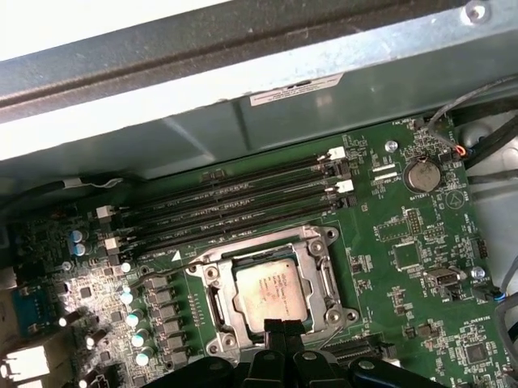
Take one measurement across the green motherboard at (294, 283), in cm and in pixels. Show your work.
True size ≈ 30.1 cm
Endpoints: (26, 336), (484, 246)
Size in pixels = √((484 - 26)² + (336 - 246)²) = 467 px
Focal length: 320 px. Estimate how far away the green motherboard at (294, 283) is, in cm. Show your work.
Depth = focal length × true size / size in pixels = 320 × 30.1 / 467 = 20.6 cm
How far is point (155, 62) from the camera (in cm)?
6.2
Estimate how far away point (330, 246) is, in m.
0.211
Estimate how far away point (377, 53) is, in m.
0.063
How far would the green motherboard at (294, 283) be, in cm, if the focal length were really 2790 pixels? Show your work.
Depth = focal length × true size / size in pixels = 2790 × 30.1 / 467 = 179.8 cm
